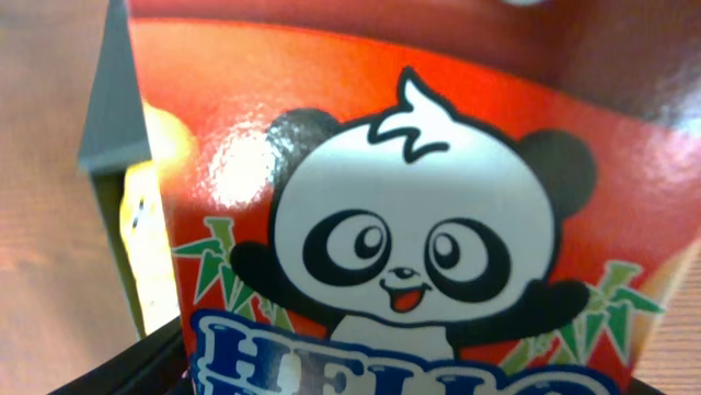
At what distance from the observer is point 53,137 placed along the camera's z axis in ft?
1.107

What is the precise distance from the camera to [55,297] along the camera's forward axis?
37.8 cm

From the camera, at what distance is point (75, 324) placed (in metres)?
0.375

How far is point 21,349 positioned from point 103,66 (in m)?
0.382

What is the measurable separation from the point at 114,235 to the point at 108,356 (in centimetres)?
23.0

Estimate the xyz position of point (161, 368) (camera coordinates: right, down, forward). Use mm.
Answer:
(-35, 32, 66)

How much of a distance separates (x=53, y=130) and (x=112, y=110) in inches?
6.84

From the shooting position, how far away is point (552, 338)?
0.051 metres

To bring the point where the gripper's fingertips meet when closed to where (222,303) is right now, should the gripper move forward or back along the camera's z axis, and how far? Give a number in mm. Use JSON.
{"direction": "back", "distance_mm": 36}

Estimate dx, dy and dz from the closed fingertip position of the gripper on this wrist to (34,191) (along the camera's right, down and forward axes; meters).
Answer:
(-0.319, -0.039, 0.264)

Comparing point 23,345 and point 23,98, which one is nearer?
point 23,98

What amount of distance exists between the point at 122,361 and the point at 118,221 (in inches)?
7.31

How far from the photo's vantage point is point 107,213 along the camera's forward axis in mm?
218

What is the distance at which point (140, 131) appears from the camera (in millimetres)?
206

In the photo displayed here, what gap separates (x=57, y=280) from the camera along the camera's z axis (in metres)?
0.372

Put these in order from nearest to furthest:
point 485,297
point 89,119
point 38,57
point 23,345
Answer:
point 485,297, point 89,119, point 38,57, point 23,345

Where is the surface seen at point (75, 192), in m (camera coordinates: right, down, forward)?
(-0.264, -0.003, 0.341)

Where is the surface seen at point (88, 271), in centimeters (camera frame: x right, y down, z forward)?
(-26.1, 7.6, 35.4)

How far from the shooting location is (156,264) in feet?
0.674

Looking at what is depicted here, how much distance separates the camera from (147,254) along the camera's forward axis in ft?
0.680

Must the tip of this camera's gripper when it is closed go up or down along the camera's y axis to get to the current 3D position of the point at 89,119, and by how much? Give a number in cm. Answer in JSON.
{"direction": "up", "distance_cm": 8.5}

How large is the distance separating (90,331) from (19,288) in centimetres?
10.8

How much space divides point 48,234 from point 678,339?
528 millimetres

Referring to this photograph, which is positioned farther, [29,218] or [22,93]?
[29,218]

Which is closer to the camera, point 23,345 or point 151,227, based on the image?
point 151,227

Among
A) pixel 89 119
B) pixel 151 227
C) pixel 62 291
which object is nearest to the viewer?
pixel 151 227

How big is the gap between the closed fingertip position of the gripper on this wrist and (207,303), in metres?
0.046
